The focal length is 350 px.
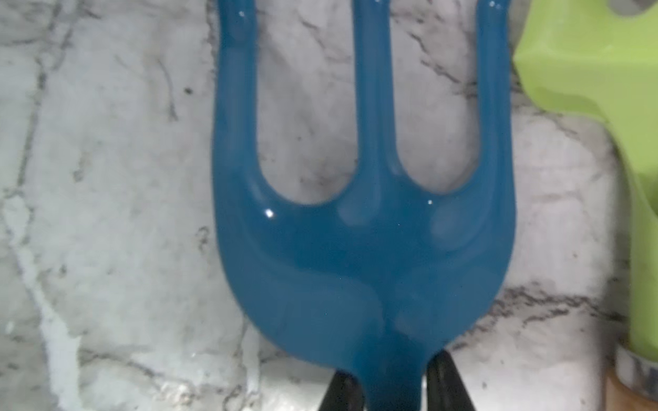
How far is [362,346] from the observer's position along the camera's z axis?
0.084 m

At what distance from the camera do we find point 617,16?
6.4 centimetres

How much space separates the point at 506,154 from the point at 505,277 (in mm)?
29

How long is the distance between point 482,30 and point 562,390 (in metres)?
0.088

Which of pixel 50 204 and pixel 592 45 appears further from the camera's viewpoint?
pixel 50 204

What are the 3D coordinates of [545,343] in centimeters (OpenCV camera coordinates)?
(5.5, 3.3, 8.6)

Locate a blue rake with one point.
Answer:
[365,196]

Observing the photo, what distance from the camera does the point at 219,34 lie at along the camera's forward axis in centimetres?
8.1

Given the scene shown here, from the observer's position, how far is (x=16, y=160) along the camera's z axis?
0.094 m

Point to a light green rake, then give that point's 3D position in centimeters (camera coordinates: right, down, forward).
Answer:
(655, 64), at (7.3, -2.9, 6.5)

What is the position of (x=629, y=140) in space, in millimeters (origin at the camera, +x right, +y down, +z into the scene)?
(68, -14, 69)

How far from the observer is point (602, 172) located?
0.247 ft

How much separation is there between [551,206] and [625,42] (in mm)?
38

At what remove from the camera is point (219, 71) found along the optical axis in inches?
3.26

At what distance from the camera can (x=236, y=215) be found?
0.088 m

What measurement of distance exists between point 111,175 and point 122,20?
1.29 inches

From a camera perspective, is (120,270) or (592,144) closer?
(592,144)

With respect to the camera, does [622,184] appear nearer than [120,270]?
Yes

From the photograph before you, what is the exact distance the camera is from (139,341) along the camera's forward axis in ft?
0.327
